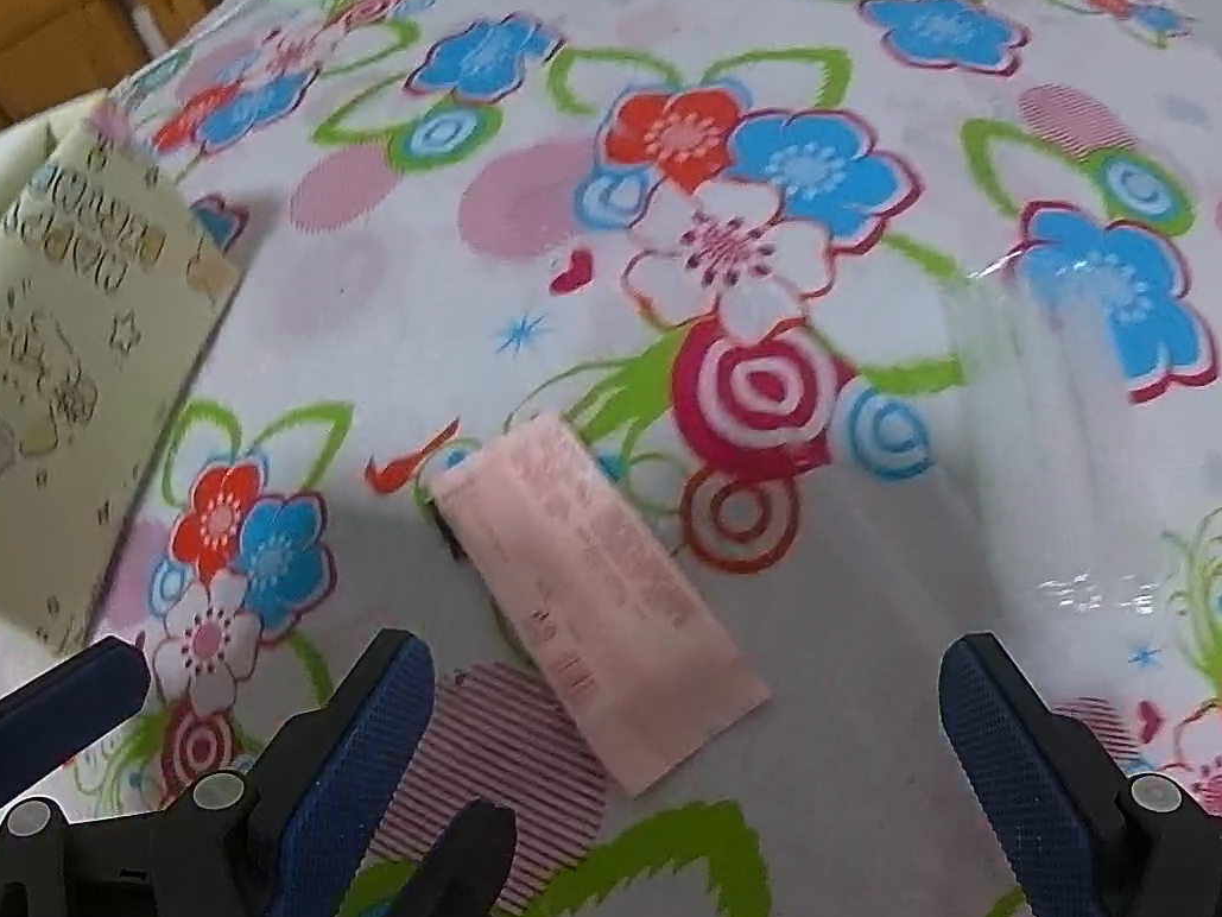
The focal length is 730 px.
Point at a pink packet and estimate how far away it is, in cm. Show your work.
Position in the image: (641, 663)
Edges: (525, 645), (659, 545)
Size in pixels = sqrt((659 - 525)**2 + (645 - 545)**2) = 167 px
Actual size ~ 3.9 cm
Distance = focal length * actual size / size in pixels = 730 * 3.9 / 167 = 17.0 cm
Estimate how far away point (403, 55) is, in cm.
32.4
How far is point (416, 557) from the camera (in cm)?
18.4
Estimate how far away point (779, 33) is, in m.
0.301
